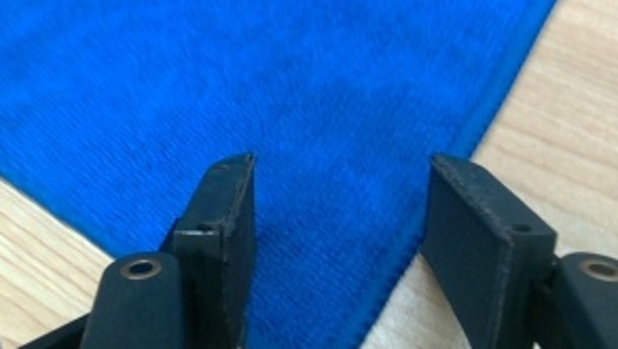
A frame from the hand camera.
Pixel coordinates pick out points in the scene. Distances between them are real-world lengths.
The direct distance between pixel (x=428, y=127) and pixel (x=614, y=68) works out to 5.7cm.
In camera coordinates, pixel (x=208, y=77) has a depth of 13.9cm.
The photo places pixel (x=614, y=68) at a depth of 13.1cm.
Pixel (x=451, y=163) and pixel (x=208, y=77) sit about 8.1cm from each other.
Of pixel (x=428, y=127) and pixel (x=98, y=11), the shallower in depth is pixel (x=428, y=127).
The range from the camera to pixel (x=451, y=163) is 9.0cm.
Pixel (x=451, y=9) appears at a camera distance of 14.3cm.
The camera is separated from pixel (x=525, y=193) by 11.8cm.
